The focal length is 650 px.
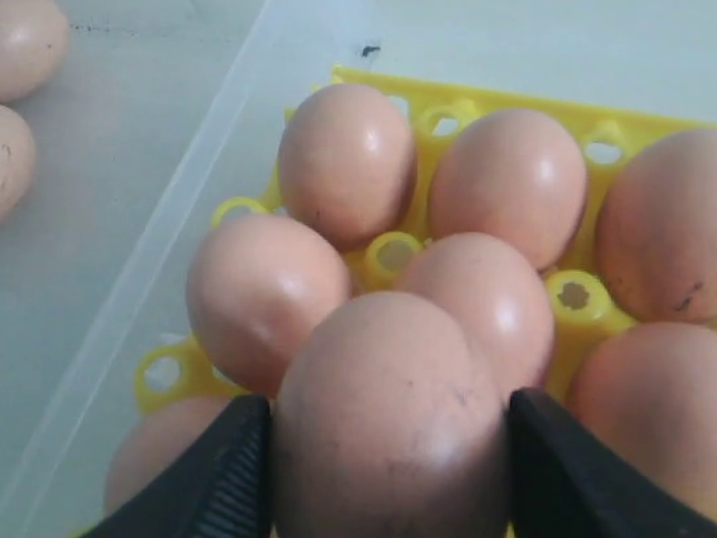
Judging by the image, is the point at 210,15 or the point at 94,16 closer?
the point at 210,15

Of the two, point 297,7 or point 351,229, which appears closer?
point 351,229

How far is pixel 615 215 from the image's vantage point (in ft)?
0.520

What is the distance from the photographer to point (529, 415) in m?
0.104

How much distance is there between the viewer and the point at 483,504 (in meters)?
0.098

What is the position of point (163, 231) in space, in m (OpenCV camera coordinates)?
(-0.051, -0.010, 0.175)

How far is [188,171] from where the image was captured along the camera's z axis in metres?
0.182

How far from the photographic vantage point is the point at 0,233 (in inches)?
10.77

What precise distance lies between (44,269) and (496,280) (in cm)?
19.5

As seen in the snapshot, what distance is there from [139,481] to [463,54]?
213 millimetres

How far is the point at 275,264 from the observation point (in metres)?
0.155

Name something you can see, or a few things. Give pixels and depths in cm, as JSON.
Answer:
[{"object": "tray", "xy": [573, 335], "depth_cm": 15.4}]

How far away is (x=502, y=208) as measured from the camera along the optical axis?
6.00 inches

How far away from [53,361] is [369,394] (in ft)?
0.591

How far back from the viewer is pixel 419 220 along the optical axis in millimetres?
183

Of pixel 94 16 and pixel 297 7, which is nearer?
pixel 297 7

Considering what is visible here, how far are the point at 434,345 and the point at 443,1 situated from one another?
234 millimetres

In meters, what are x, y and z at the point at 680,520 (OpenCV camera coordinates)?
(0.037, 0.029, 0.074)
